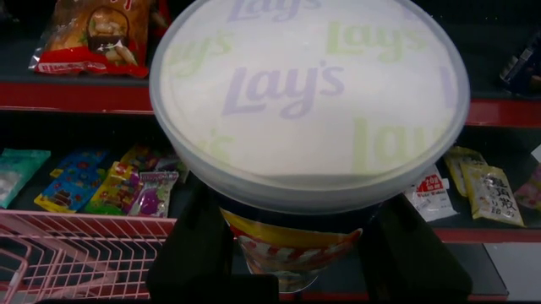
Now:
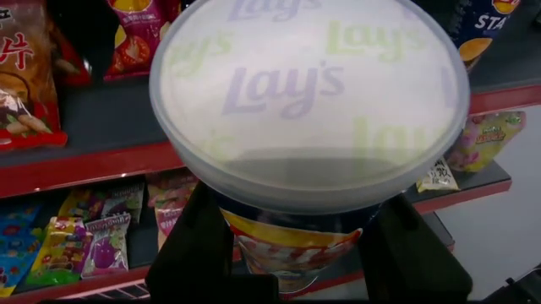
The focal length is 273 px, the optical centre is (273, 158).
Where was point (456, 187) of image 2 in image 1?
[521, 222]
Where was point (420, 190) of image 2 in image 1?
[475, 216]
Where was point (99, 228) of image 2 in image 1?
[150, 179]
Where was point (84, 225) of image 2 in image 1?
[138, 174]
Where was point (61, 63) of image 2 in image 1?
[155, 16]
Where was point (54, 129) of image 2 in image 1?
[140, 64]
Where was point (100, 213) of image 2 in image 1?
[153, 167]
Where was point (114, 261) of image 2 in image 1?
[156, 210]
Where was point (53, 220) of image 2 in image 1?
[115, 165]
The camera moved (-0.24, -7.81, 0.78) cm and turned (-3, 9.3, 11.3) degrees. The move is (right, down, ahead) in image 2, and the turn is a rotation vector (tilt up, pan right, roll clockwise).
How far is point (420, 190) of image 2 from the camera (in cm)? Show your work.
Same point in image 1: (475, 216)
Lens distortion: small
With the camera's turn undone = (475, 216) rotated by (3, -9.3, -11.3) degrees = (418, 164)
Parallax in y = 164 - 190 = -26 px
Pixels from centre = 164 - 158 = 6 px
Depth = (focal length * move down - pixels from centre * move ahead) / parallax = (273 * (-7.81) - 6 * 0.78) / (-26) = (-2132.13 - 4.68) / (-26) = -2136.81 / (-26) = 82.2 cm
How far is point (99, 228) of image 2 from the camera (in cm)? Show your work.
Same point in image 1: (150, 179)
Lens distortion: small
With the camera's turn undone = (150, 179) rotated by (3, -9.3, -11.3) degrees = (99, 196)
Parallax in y = 196 - 228 = -32 px
Pixels from centre = 196 - 158 = 38 px
Depth = (focal length * move down - pixels from centre * move ahead) / parallax = (273 * (-7.81) - 38 * 0.78) / (-32) = (-2132.13 - 29.64) / (-32) = -2161.77 / (-32) = 67.6 cm
